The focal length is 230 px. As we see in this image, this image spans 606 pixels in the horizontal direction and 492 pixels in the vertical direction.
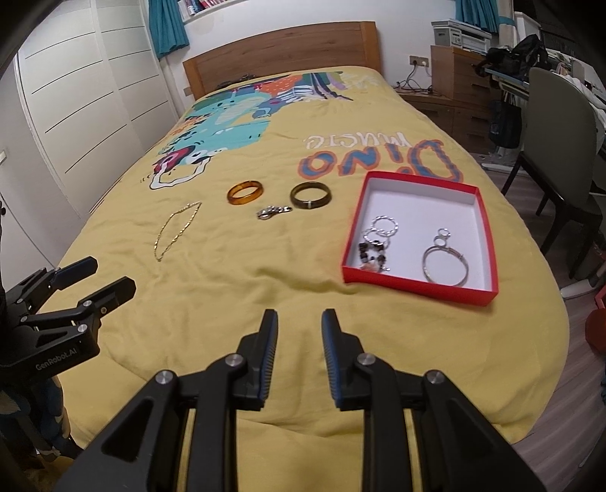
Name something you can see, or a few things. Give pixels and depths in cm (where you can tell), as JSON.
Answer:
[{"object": "amber bangle", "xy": [244, 193]}, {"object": "red box", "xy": [488, 243], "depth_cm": 24.7}, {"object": "silver bangle", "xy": [446, 261]}, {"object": "dark bangle", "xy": [311, 195]}, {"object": "gold necklace", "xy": [175, 230]}]

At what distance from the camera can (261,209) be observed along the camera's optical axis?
41.4 cm

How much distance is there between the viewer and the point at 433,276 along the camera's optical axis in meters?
0.269

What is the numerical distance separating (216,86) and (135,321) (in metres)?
1.978

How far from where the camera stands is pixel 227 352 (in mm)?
250

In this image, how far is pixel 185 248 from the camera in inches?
15.47

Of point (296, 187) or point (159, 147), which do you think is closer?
point (296, 187)

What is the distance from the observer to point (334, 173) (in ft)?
1.477

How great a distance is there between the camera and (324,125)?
670 mm

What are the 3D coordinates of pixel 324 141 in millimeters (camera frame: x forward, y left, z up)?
(563, -67, 302)

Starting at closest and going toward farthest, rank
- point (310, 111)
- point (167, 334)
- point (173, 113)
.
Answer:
1. point (167, 334)
2. point (310, 111)
3. point (173, 113)

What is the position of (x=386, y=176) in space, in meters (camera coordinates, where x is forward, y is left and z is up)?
(0.372, -0.152, 0.138)

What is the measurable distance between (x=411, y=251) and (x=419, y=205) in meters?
0.104

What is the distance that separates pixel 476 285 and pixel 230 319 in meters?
0.329

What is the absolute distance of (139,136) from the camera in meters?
1.280

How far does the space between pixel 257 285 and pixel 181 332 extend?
13.0 centimetres

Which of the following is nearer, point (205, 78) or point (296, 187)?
point (296, 187)

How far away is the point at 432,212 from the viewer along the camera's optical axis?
0.337 metres
